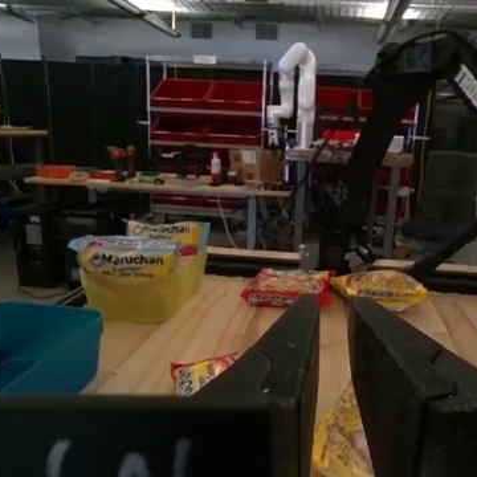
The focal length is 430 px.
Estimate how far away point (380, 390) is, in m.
0.079
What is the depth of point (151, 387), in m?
0.441
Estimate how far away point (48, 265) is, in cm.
295.5
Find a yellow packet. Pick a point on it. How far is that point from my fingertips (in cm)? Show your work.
Where the fingertips would meet: at (341, 318), depth ≈ 11.0 cm
Yellow packet: at (391, 286), depth ≈ 64.7 cm
Ahead = object depth - fingertip depth = 64.7 - 11.0 = 53.7 cm
Right of the fingertips ≈ 12.6 cm
Down from the fingertips ≈ 4.6 cm
Distance = √(ahead² + right² + down²) = √(53.7² + 12.6² + 4.6²) = 55.3 cm
